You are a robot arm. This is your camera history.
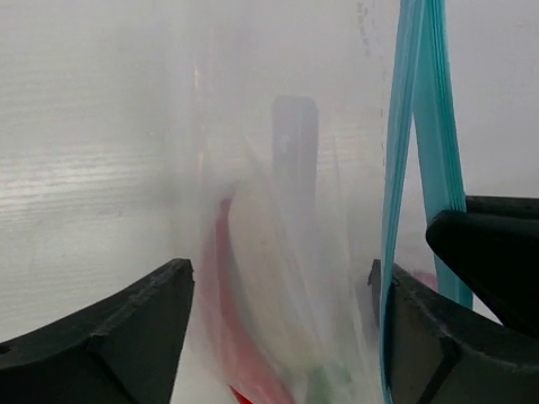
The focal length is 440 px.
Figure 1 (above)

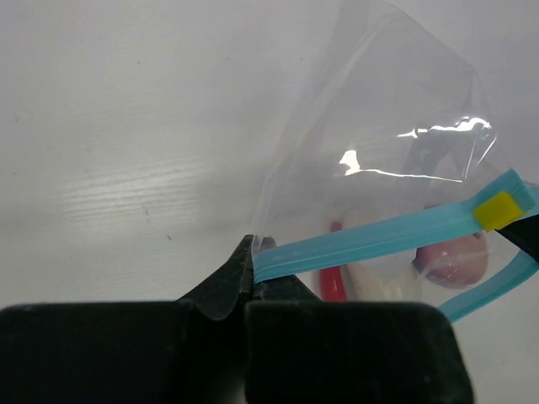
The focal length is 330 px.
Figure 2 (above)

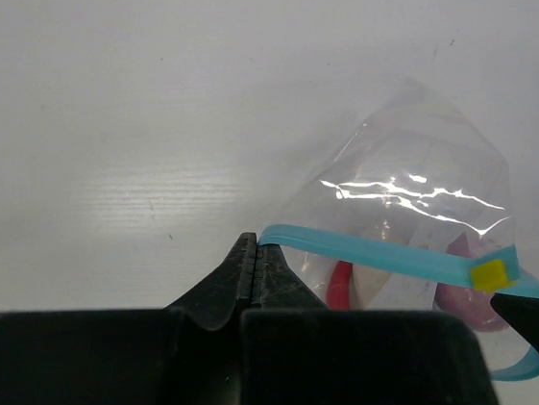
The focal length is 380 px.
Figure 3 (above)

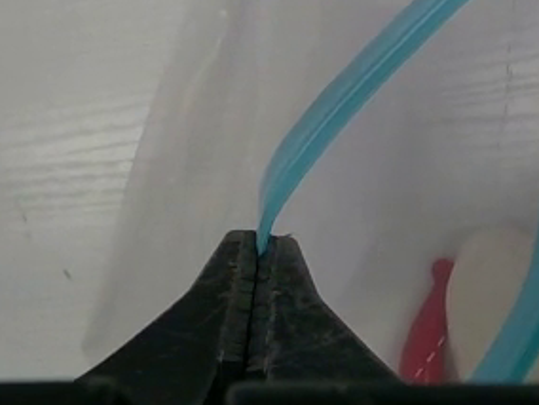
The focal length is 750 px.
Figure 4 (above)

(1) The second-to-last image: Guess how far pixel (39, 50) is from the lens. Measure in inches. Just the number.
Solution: 12.5
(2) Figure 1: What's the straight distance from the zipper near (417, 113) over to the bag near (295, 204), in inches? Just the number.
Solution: 7.6
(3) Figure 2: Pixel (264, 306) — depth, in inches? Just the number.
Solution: 1.4
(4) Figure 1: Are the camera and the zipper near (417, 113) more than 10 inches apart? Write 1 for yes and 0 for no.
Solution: 0
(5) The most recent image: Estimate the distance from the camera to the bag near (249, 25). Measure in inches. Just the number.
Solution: 11.6
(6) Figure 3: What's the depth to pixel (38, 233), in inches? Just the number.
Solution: 12.5
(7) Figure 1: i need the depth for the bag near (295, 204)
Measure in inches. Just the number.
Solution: 12.1
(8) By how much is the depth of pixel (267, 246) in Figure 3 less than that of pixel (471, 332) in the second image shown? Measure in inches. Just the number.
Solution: 8.7
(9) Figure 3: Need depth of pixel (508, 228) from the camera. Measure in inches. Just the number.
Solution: 12.9
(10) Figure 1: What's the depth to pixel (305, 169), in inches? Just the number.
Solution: 12.2
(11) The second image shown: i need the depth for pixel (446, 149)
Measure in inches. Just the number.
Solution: 13.0
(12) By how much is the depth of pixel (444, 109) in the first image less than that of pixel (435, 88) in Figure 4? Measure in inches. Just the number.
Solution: 6.9
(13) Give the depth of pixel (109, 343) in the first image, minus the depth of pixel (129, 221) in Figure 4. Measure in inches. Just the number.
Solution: -8.6
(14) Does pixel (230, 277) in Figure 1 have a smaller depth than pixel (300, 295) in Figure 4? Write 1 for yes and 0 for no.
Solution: 0
